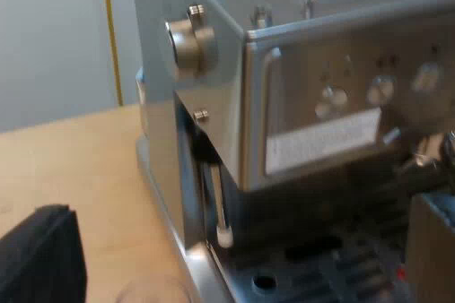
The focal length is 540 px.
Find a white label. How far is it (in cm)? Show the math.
Location: (290, 149)
Opposite edges: (266, 156), (377, 125)
Size in the image = √((377 − 266)² + (156 − 125)²) = 115 px
Physical size ≈ 6.5 cm
Distance = focal length × physical size ÷ size in the image = 540 × 6.5 ÷ 115 = 30.5 cm
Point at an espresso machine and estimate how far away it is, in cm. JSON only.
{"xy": [324, 37], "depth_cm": 24.6}
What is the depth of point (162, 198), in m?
0.53
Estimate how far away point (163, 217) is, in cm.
52.4
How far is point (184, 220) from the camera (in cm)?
45.6
